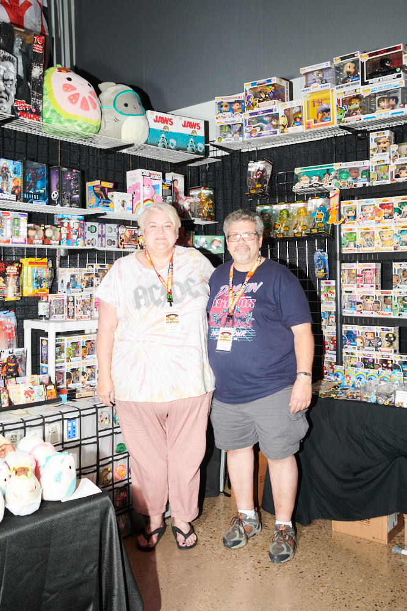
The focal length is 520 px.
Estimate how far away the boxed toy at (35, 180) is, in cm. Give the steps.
Edge pixels: (35, 161), (35, 203)
Real span ≈ 25.3 cm
Span in the image = 203 − 161 = 42 px
Depth = focal length × real span ÷ span in the image = 520 × 25.3 ÷ 42 = 313.2 cm
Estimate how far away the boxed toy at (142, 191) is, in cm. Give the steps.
Edge pixels: (138, 169), (138, 214)
Real span ≈ 31.9 cm
Span in the image = 214 − 169 = 45 px
Depth = focal length × real span ÷ span in the image = 520 × 31.9 ÷ 45 = 368.6 cm
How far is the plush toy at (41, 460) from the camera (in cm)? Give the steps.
Edge pixels: (53, 446), (35, 475)
Real span ≈ 11.2 cm
Span in the image = √((53 − 35)² + (475 − 446)²) = 34 px
Depth = focal length × real span ÷ span in the image = 520 × 11.2 ÷ 34 = 171.3 cm
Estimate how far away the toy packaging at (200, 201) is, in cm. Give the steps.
Edge pixels: (204, 187), (204, 220)
Real span ≈ 25.9 cm
Span in the image = 220 − 187 = 33 px
Depth = focal length × real span ÷ span in the image = 520 × 25.9 ÷ 33 = 408.1 cm
